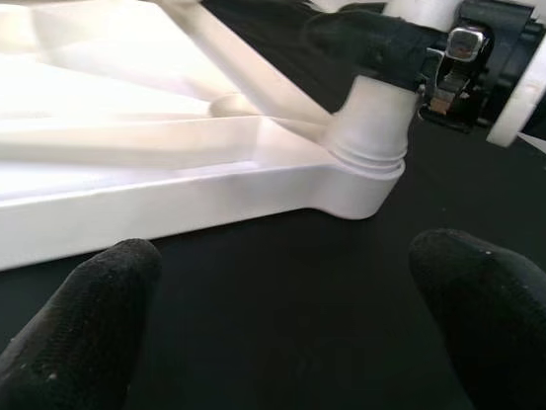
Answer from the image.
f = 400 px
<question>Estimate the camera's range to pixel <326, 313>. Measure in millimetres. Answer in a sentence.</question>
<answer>From the viewpoint of this photo, pixel <326, 313> is 234 millimetres away.</answer>
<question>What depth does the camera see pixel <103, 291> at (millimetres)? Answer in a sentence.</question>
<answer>The distance from the camera to pixel <103, 291> is 73 millimetres.</answer>
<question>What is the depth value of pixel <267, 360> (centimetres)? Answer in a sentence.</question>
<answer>Measured from the camera, pixel <267, 360> is 20.5 centimetres away.</answer>
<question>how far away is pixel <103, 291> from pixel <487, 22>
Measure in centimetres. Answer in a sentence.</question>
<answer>In the real scene, pixel <487, 22> and pixel <103, 291> are separated by 18.1 centimetres, point to point.</answer>
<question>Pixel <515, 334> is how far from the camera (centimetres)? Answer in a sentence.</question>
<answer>Pixel <515, 334> has a depth from the camera of 6.8 centimetres.</answer>
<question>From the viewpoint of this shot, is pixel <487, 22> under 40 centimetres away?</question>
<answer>yes</answer>
